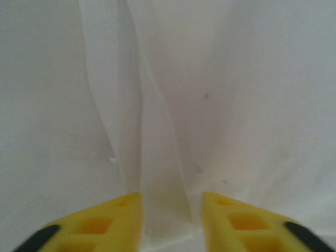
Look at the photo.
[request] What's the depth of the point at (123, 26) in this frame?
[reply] 3.6 inches
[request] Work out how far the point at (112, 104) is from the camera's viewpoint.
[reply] 3.9 inches
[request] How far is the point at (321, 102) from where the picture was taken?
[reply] 4.0 inches
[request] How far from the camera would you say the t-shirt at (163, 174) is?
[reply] 3.9 inches
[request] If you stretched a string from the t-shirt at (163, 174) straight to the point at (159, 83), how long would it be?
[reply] 1.7 inches
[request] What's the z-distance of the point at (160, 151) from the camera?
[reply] 3.8 inches
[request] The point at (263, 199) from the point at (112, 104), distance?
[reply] 3.8 inches
